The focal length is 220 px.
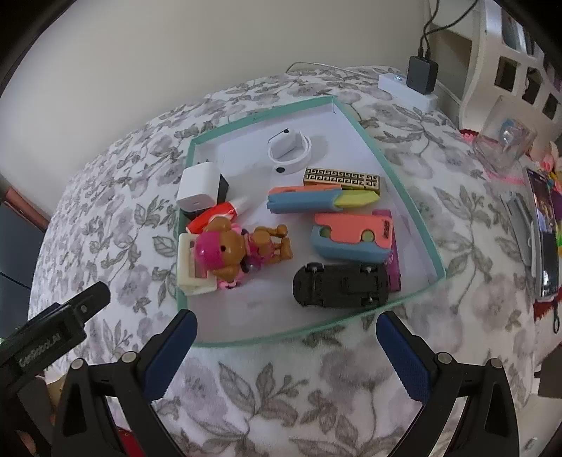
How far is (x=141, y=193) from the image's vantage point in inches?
12.20

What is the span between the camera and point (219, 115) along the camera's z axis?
1.155ft

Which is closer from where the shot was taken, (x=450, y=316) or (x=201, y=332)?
(x=450, y=316)

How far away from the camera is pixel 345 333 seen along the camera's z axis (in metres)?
0.17

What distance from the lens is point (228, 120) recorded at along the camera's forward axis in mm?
324

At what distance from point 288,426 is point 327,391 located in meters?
0.05

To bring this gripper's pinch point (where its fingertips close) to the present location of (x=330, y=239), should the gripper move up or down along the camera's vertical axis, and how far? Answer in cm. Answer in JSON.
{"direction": "up", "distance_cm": 4.4}

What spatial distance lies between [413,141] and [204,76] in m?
0.51

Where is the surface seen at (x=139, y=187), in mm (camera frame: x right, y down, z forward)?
(-265, -109, 318)

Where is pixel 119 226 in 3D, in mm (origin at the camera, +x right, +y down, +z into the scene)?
(-282, -36, 289)

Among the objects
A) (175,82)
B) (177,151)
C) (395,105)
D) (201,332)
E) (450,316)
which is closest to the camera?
(450,316)

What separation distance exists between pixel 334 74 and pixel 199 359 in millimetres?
555

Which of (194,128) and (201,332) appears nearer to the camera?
(201,332)

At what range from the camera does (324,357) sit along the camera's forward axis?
0.528ft

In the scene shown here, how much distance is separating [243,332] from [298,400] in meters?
0.08

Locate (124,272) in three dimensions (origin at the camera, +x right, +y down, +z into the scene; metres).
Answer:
(-0.229, 0.036, 0.246)

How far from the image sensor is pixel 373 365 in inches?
5.85

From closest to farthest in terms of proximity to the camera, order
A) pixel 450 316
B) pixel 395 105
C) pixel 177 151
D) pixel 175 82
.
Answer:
pixel 450 316
pixel 395 105
pixel 177 151
pixel 175 82

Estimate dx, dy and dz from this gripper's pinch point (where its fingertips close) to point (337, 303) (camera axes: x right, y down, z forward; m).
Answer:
(0.038, 0.005, 0.026)

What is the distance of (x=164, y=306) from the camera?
211 millimetres

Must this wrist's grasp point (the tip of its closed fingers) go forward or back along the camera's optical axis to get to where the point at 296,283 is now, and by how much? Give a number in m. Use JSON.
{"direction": "forward", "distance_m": 0.038}

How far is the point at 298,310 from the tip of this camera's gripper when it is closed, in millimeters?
55

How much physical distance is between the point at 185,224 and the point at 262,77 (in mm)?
428

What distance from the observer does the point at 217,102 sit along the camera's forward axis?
0.39 m

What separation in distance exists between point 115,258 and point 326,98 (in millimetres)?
408

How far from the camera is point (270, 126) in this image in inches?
11.55

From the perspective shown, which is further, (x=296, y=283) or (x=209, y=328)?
(x=209, y=328)
